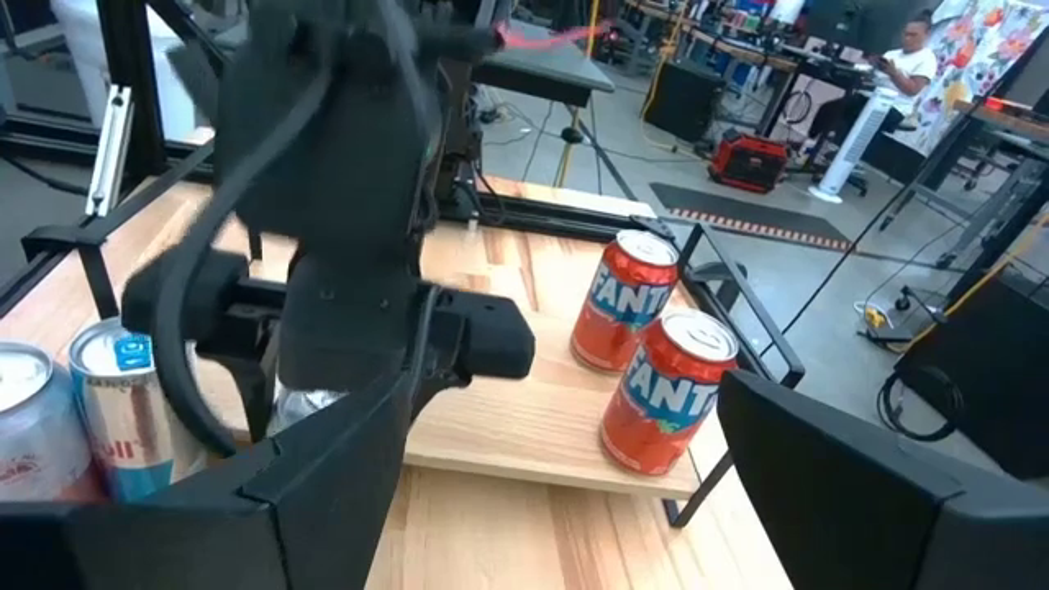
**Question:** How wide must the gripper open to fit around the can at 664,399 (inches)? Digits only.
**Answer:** 2.4

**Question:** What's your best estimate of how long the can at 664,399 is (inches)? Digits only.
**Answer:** 5.0

